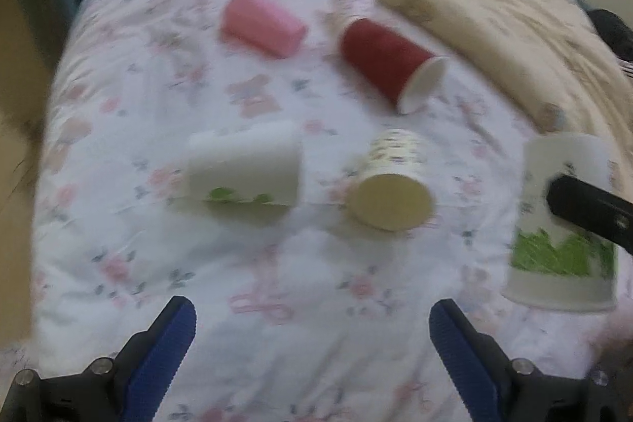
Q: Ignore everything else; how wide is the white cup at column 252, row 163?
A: About 5.4 cm
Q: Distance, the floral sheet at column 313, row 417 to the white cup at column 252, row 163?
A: About 18.7 cm
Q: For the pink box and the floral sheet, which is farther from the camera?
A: The pink box
